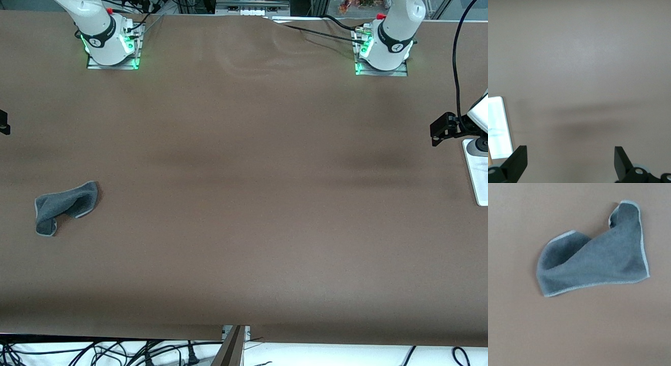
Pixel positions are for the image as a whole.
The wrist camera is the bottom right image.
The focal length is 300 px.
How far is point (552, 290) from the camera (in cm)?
55.7
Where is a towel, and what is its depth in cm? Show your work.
Position in the image: (595, 258)
Edges: (539, 256), (643, 239)
Size in pixels = √((643 − 539)² + (256 − 239)²) = 105 px
True size ≈ 18.7 cm
Distance = focal length × true size / size in pixels = 300 × 18.7 / 105 = 53.4 cm
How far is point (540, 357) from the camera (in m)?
0.595
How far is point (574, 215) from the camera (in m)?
0.535
